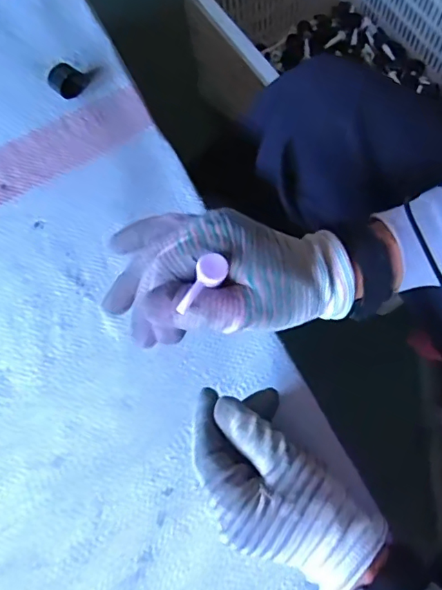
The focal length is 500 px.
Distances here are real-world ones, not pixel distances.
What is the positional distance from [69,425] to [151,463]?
0.072 m

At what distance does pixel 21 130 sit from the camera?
1.645ft

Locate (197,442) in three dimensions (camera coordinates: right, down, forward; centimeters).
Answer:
(-1.4, 9.4, 35.5)

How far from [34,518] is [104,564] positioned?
62 mm

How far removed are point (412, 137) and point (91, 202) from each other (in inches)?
11.70

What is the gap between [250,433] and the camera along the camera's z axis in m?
0.349

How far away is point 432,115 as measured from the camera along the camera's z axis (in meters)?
0.398

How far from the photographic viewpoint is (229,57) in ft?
2.405

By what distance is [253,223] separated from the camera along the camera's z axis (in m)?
0.300

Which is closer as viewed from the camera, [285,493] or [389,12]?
[285,493]

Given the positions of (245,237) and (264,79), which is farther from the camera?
(264,79)

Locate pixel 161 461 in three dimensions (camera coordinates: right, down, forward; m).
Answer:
(-0.043, 0.124, 0.419)

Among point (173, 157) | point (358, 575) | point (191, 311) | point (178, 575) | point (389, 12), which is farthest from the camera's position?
point (389, 12)

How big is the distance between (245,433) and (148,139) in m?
0.296

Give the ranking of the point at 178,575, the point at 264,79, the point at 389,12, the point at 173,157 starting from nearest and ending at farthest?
the point at 178,575 < the point at 173,157 < the point at 264,79 < the point at 389,12

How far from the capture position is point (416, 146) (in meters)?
0.382

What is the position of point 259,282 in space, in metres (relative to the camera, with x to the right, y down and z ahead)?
(0.023, -0.008, 0.287)

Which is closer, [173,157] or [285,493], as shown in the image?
[285,493]

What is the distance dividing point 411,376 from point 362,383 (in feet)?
0.266

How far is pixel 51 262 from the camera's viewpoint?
1.520 ft

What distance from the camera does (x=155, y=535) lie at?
1.340 feet

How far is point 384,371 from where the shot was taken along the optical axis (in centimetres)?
85.4

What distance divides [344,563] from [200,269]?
0.204 meters
